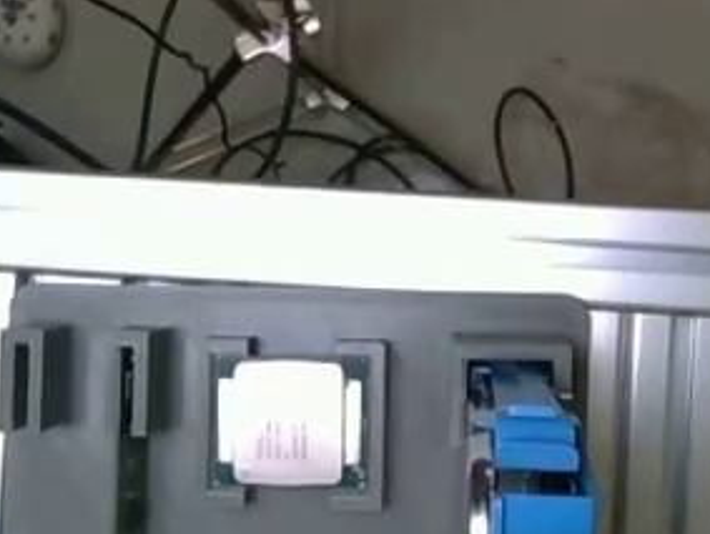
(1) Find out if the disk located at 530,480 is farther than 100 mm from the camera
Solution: yes
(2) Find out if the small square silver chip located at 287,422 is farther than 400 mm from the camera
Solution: no
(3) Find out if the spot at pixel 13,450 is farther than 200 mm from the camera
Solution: yes
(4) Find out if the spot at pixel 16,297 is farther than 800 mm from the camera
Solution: no
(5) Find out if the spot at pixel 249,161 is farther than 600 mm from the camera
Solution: yes
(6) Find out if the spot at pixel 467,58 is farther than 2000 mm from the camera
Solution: no
